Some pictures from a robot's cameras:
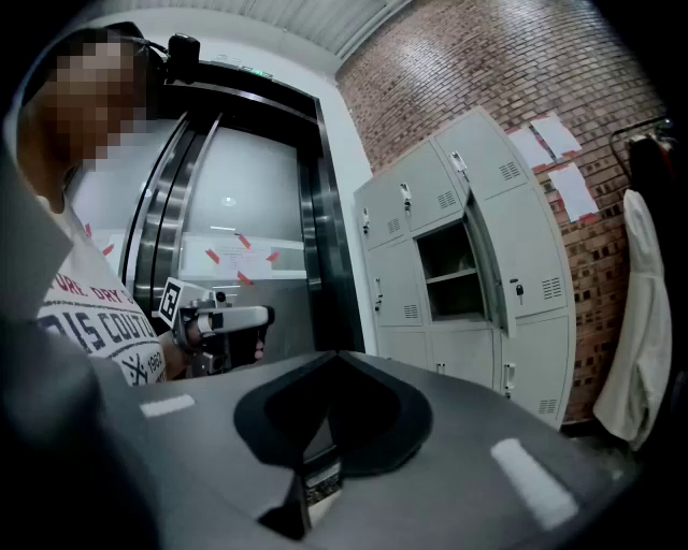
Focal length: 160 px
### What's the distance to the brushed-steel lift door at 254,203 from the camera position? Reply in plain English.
Roughly 87.0 centimeters.

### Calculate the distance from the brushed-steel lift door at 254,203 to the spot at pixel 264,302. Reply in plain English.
Roughly 59.6 centimeters.

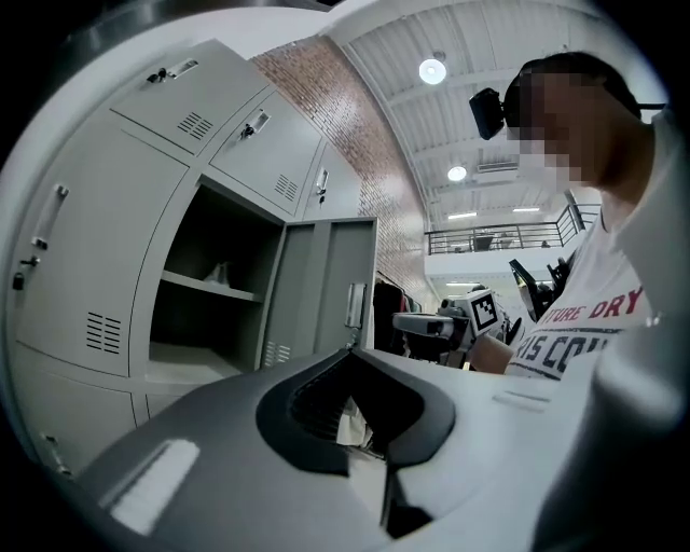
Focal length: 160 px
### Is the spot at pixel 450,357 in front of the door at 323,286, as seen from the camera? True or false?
True

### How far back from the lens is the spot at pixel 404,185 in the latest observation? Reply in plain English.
The camera is 345.9 centimeters from the spot at pixel 404,185 in the latest observation.

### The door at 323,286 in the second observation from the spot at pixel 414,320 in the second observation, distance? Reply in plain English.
I'd say 20.0 centimeters.

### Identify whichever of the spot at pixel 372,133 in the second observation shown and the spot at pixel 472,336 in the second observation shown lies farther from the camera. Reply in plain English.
The more distant is the spot at pixel 372,133 in the second observation shown.

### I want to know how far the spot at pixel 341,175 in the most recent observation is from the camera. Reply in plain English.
It's about 65.9 centimeters away.

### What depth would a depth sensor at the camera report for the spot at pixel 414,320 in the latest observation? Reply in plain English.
Estimated at 25.2 centimeters.

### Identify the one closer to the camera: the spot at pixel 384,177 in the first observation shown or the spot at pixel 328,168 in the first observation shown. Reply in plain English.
The spot at pixel 384,177 in the first observation shown is the nearer one.

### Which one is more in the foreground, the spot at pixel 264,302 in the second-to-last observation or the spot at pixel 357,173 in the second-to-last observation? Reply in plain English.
The spot at pixel 264,302 in the second-to-last observation is nearer the lens.

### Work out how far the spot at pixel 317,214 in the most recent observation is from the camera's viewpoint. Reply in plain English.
53.8 centimeters or so.

